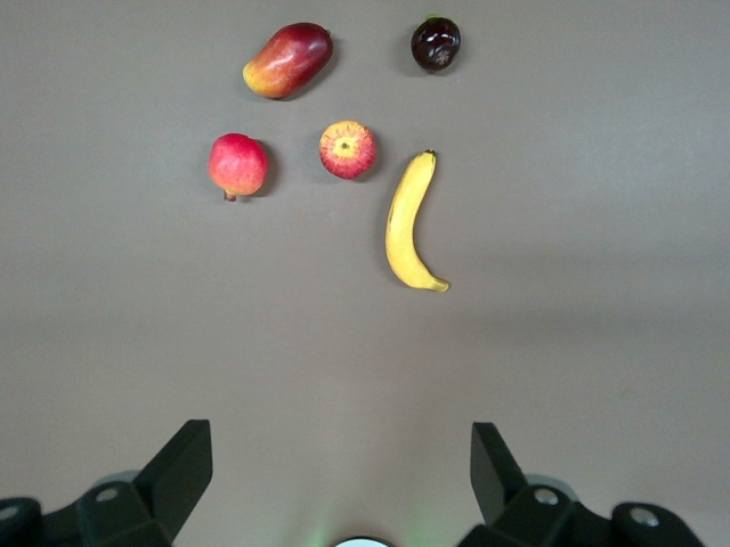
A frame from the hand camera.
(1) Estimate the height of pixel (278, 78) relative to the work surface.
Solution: About 4.7 centimetres
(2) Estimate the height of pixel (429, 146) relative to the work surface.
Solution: About 0.0 centimetres
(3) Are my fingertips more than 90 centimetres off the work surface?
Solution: Nope
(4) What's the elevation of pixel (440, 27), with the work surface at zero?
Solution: About 4.9 centimetres
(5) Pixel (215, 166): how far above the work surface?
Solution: About 6.3 centimetres
